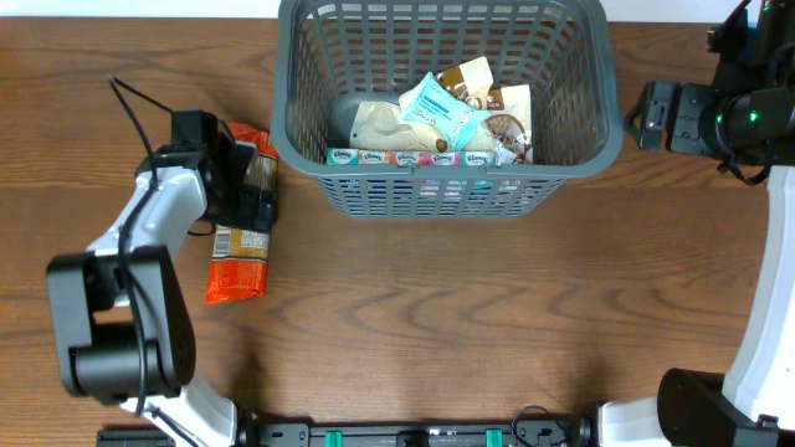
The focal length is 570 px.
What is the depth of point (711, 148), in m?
0.532
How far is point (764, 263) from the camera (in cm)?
41.2
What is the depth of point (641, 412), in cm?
58.8
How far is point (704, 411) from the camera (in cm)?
42.8
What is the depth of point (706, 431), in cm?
42.3
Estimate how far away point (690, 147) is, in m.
0.537
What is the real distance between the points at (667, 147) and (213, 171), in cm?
49.3
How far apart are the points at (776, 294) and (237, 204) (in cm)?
65.3
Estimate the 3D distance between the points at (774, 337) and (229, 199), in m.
0.633
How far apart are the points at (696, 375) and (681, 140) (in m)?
0.217
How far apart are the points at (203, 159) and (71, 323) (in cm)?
25.6
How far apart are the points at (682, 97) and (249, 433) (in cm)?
62.0
